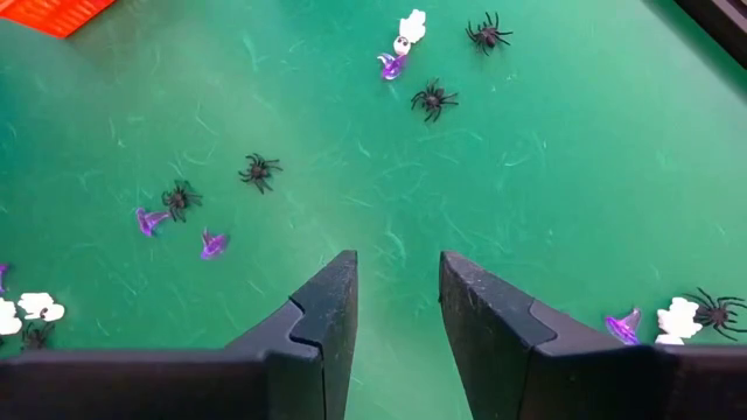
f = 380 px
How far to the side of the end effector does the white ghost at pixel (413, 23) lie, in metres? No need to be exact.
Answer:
0.02 metres to the right
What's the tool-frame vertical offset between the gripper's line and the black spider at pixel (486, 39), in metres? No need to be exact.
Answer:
0.07 metres up
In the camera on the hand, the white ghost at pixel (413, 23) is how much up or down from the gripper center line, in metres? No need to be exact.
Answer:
0.09 metres up
